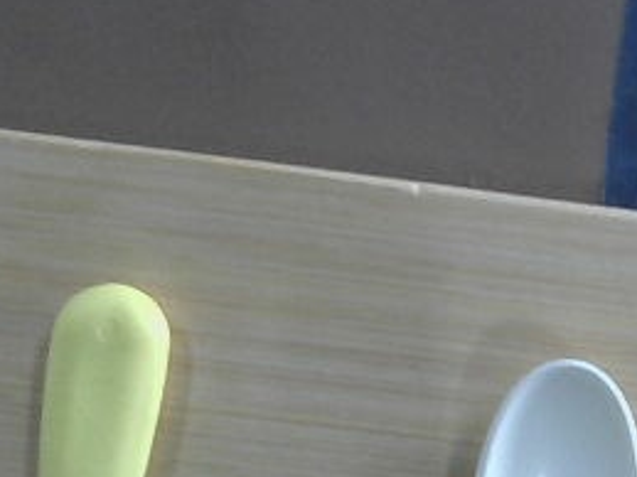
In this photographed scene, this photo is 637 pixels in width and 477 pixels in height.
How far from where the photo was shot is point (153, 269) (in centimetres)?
23.1

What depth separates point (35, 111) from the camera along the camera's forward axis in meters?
0.248

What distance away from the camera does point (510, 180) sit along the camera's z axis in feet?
0.794

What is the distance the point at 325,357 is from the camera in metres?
0.228

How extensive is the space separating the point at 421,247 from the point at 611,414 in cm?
5.0

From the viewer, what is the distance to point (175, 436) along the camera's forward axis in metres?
0.229

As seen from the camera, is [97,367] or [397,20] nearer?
[97,367]

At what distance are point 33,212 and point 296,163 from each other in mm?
54

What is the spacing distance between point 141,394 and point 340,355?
39 mm

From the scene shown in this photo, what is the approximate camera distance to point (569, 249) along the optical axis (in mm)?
227

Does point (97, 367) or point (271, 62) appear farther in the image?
point (271, 62)

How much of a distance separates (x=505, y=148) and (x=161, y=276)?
77mm

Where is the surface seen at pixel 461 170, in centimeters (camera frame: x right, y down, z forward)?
(3.0, -1.4, 24.3)

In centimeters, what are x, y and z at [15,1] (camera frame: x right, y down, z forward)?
(-6.4, -5.1, 25.0)

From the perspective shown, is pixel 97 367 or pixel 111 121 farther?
pixel 111 121

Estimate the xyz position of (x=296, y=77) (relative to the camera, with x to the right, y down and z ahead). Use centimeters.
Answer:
(-0.5, -3.4, 24.6)

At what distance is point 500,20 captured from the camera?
0.244 meters

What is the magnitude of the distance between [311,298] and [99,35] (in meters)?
0.074

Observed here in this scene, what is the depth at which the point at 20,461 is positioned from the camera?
230 mm

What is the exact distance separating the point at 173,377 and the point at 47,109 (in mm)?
65

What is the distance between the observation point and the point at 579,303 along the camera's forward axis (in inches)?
8.90
